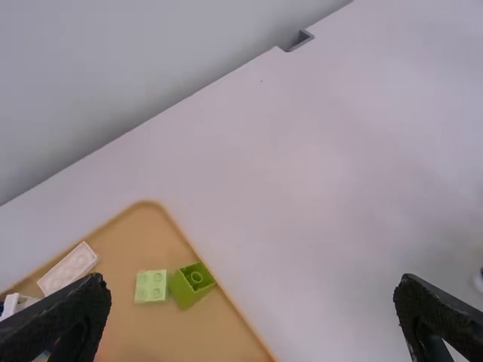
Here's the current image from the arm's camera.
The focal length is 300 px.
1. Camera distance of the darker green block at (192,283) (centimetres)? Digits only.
30.6
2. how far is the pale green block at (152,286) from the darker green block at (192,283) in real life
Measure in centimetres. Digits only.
4.6
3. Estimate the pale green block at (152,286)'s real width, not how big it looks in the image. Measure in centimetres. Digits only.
3.4
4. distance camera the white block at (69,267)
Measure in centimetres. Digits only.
33.7
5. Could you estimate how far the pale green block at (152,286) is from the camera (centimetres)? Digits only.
31.3
